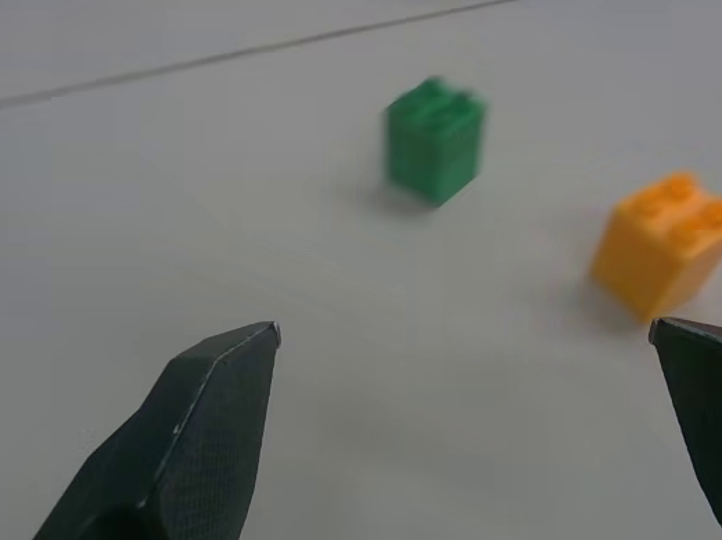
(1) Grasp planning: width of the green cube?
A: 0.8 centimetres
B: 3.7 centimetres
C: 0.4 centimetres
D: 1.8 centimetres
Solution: B
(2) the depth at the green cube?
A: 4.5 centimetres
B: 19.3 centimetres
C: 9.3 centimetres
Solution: B
